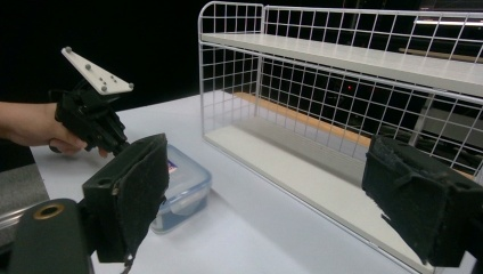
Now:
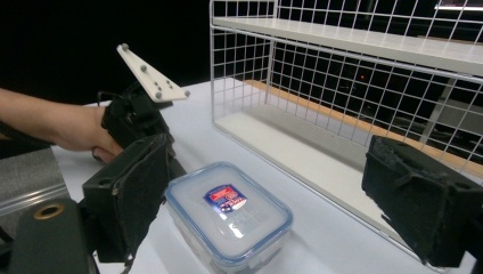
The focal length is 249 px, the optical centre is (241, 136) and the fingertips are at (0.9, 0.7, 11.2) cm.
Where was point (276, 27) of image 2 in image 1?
[263, 44]
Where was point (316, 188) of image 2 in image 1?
[305, 200]
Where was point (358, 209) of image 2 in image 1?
[348, 221]
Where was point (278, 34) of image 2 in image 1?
[265, 50]
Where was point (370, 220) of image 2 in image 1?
[360, 232]
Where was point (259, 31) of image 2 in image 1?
[246, 47]
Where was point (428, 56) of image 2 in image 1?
[407, 72]
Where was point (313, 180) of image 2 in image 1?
[302, 192]
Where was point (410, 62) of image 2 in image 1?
[391, 78]
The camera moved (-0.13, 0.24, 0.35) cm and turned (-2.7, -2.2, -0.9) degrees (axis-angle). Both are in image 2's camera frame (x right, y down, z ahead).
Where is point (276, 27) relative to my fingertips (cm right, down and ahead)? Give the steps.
In image 1: (263, 44)
Lens distortion: small
Corrected for the turn = (263, 44) rotated by (2.7, 2.2, 0.9) degrees = (275, 30)
Disparity in y = 30 - 27 = 3 px, too small to triangulate
Estimated depth ~ 32.3 cm
Right of the camera = (x - centre x) * depth / focal length = (276 - 241) * 32.3 / 249 = 4.5 cm
Down from the camera = (y - centre y) * depth / focal length = (27 - 136) * 32.3 / 249 = -14.1 cm
Offset = (right, down, depth) - fingertips = (4.5, -14.1, 32.3) - (0.9, 0.7, 11.2) = (3.6, -14.8, 21.1) cm
If I closed now, would that point be between the fingertips? no
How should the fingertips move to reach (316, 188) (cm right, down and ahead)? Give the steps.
In image 1: (305, 200)
Lens distortion: small
Corrected for the turn = (305, 200) rotated by (2.7, 2.2, 0.9) degrees = (314, 189)
Disparity in x = 314 - 316 = -2 px, too small to triangulate
Estimated depth ~ 34.5 cm
Right of the camera = (x - centre x) * depth / focal length = (316 - 241) * 34.5 / 249 = 10.4 cm
Down from the camera = (y - centre y) * depth / focal length = (188 - 136) * 34.5 / 249 = 7.2 cm
Offset = (right, down, depth) - fingertips = (10.4, 7.2, 34.5) - (0.9, 0.7, 11.2) = (9.5, 6.5, 23.3) cm
If I closed now, would that point be between the fingertips? no
